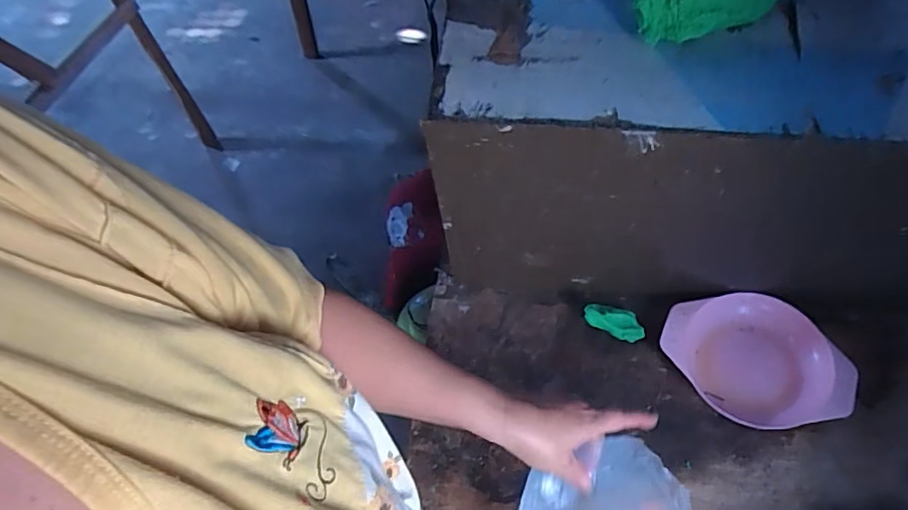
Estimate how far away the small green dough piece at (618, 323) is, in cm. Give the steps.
Opposite edges: (583, 315), (644, 330)
Real size ≈ 6.8 cm
Size in pixels = √((644 − 583)² + (330 − 315)²) = 63 px
Focal length ≈ 540 px
Distance from the camera = focal length × real size / size in pixels = 540 × 6.8 / 63 = 58.3 cm
